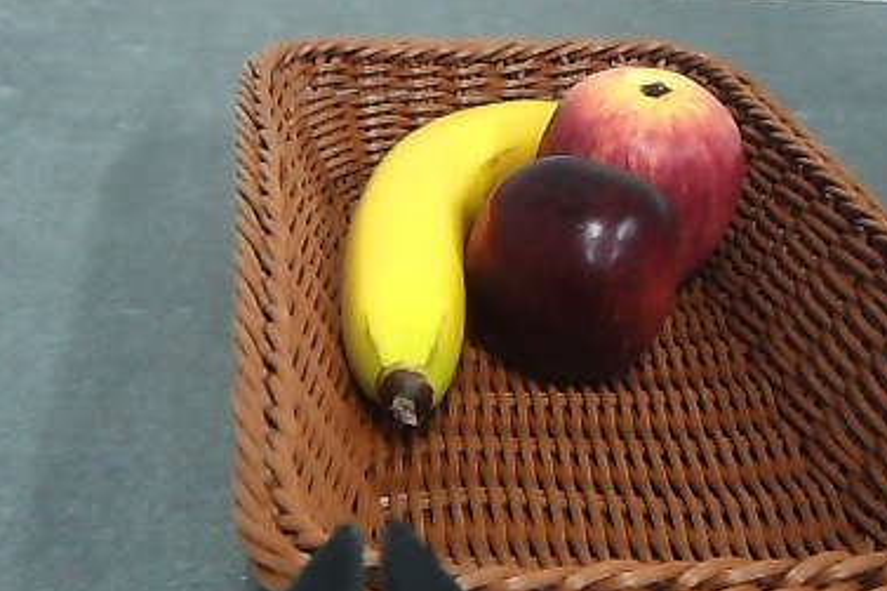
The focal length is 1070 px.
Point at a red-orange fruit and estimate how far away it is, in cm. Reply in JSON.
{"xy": [648, 137], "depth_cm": 33.7}
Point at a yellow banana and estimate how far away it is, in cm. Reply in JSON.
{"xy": [415, 238], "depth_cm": 32.1}
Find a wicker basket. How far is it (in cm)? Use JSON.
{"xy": [309, 436], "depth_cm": 24.0}
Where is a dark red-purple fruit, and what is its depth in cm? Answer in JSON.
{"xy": [572, 267], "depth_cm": 29.8}
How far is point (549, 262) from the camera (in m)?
0.301
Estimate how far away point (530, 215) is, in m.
0.307
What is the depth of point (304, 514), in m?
0.205
